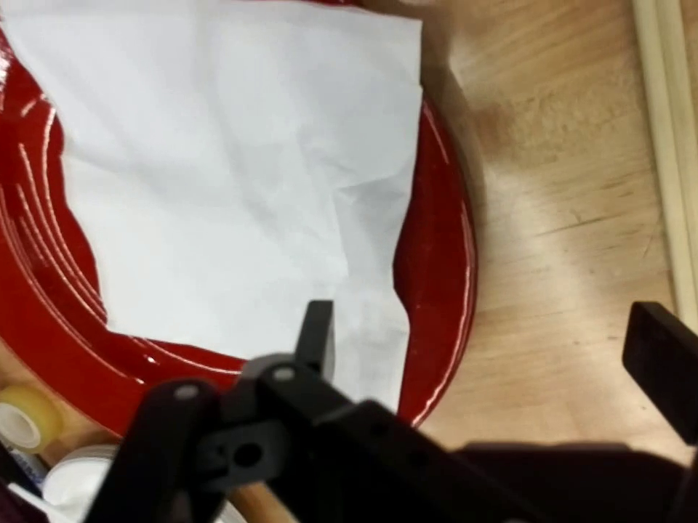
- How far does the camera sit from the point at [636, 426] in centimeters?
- 21.7 centimetres.
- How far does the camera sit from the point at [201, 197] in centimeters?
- 23.0 centimetres.
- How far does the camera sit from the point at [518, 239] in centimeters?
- 19.9 centimetres.
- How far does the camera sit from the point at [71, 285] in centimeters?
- 27.7 centimetres.
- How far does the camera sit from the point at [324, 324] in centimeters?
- 13.8 centimetres.
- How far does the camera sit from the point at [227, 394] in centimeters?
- 11.7 centimetres.
